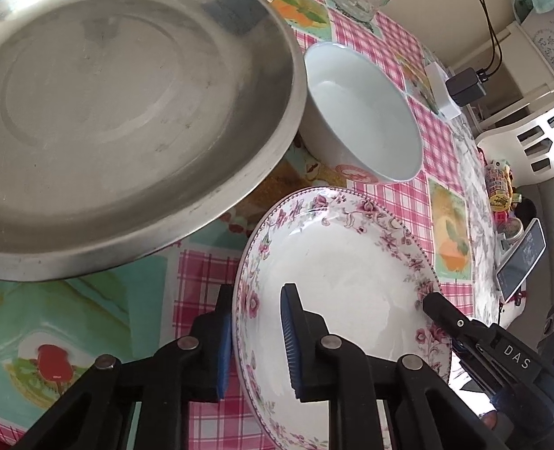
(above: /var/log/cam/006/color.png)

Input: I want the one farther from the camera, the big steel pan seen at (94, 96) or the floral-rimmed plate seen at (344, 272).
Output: the floral-rimmed plate
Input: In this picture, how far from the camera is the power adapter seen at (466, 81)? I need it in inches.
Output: 12.7 in
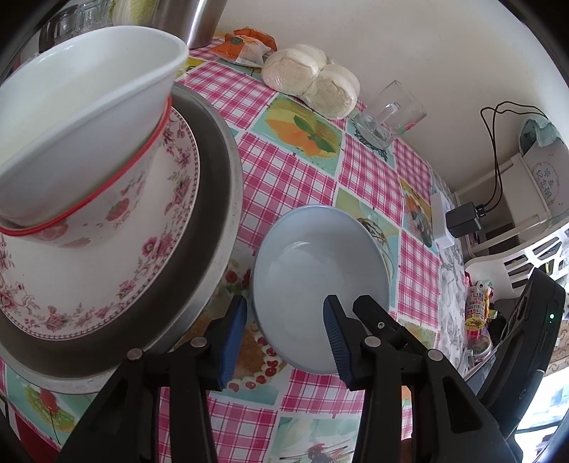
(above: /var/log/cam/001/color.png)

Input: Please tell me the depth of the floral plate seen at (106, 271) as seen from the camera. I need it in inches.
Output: 3.7 in
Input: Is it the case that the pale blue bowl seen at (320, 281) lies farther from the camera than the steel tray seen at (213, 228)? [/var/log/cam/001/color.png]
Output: yes
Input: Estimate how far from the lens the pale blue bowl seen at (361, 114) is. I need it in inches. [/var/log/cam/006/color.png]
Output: 7.8 in
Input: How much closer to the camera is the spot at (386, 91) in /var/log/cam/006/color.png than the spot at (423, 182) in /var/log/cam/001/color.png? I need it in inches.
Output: 7.9 in
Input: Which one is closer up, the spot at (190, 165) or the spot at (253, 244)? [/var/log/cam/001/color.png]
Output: the spot at (190, 165)
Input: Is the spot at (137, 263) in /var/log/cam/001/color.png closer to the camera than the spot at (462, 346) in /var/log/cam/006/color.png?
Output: yes
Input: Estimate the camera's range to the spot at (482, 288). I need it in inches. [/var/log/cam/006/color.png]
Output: 12.4 in
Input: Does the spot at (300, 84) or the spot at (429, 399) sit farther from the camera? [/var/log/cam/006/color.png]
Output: the spot at (300, 84)
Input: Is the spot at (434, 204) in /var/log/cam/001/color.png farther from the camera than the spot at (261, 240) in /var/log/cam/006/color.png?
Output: yes
